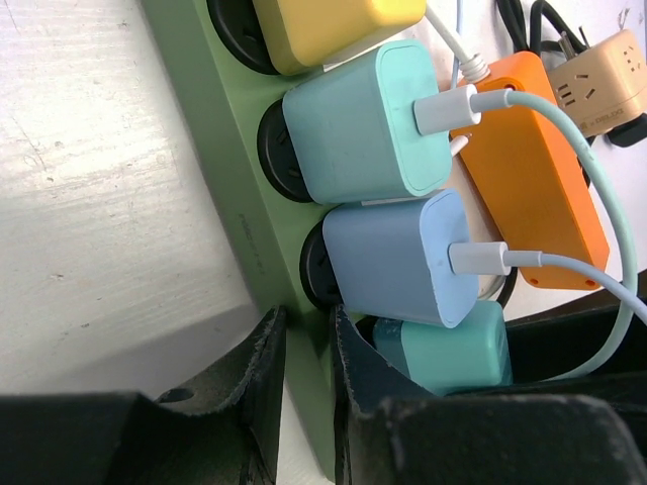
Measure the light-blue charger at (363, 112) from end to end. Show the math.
Physical span: about 3.8 cm
Edge pixels: (353, 60), (380, 198)
Span in pixels = sqrt((380 - 353)^2 + (198 - 60)^2) = 141 px
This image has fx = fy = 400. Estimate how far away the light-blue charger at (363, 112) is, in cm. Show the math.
Depth = focal length * physical span / span in pixels = 400 * 3.8 / 141 = 10.8 cm
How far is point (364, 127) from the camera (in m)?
0.108
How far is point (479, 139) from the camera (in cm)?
23.3
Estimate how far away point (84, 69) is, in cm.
11.8
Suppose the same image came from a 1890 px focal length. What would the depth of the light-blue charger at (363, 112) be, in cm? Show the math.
Depth = focal length * physical span / span in pixels = 1890 * 3.8 / 141 = 50.9 cm
